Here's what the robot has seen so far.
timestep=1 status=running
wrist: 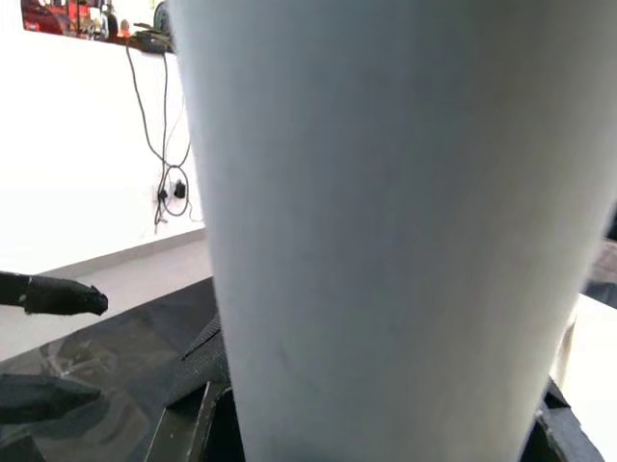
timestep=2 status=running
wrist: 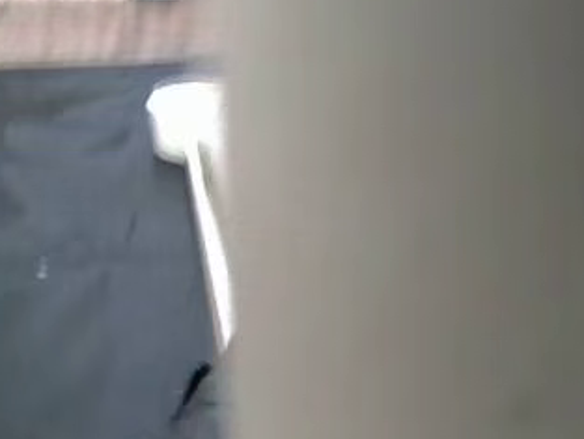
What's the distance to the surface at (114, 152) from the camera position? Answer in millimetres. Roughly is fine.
516 millimetres

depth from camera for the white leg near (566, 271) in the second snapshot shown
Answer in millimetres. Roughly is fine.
45 millimetres

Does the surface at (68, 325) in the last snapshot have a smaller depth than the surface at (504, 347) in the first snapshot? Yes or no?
No

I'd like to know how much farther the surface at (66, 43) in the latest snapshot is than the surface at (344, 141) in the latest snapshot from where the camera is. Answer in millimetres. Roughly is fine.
959 millimetres

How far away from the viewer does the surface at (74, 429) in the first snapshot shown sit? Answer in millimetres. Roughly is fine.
252 millimetres

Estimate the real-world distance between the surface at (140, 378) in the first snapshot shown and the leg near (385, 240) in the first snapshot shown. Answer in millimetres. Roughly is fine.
303 millimetres

